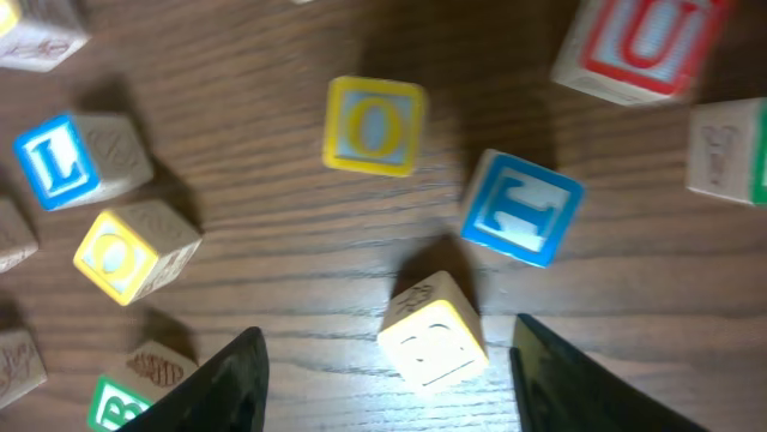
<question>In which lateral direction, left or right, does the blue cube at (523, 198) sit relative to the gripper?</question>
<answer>right</answer>
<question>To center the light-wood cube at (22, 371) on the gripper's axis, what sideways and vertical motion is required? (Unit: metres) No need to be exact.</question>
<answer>0.19 m to the left, then 0.09 m down</answer>
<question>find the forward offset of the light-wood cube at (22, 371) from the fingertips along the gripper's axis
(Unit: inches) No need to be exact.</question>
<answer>~3 in</answer>
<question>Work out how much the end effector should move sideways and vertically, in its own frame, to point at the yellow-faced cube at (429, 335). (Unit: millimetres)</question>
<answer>18 mm to the right, then 25 mm down</answer>
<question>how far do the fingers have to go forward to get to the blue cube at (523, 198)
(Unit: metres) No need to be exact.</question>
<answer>~0.04 m</answer>
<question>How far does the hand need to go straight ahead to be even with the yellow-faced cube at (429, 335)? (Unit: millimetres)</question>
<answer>~35 mm</answer>
